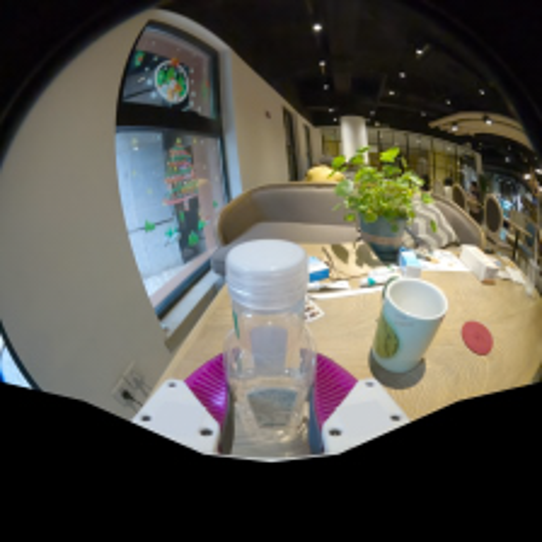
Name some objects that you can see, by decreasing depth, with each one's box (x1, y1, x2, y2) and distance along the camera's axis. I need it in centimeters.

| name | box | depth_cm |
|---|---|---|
| gray sofa | [211, 181, 484, 276] | 145.5 |
| blue and white box | [307, 256, 329, 283] | 43.1 |
| green potted plant | [331, 148, 433, 261] | 43.1 |
| blue and white box | [399, 249, 421, 278] | 38.3 |
| white mug | [373, 278, 448, 373] | 23.4 |

